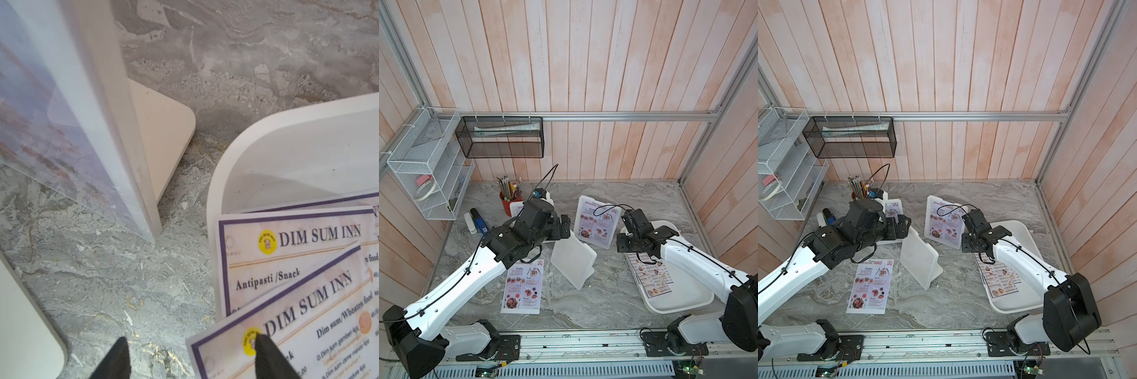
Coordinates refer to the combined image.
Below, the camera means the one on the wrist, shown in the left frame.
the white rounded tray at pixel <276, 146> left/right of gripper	Right.
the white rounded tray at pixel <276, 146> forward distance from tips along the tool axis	3 inches.
